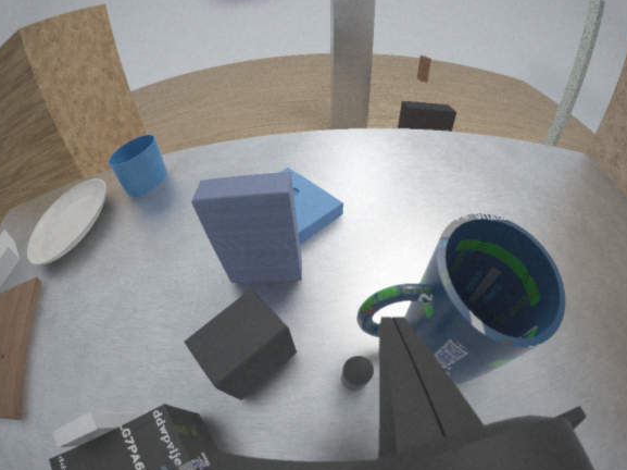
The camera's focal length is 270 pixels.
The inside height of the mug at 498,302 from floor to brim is 9.2 cm.
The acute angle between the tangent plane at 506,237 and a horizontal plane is 90 deg.
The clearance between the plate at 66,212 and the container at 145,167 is 2.5 cm.
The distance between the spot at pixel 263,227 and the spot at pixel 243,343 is 7.6 cm.
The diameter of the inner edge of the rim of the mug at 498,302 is 7.8 cm.
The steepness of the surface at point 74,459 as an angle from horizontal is 0 deg.
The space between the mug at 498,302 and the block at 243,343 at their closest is 4.1 cm.
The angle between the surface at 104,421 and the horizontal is 90 deg.
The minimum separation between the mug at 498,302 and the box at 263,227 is 6.7 cm.
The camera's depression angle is 48 deg.
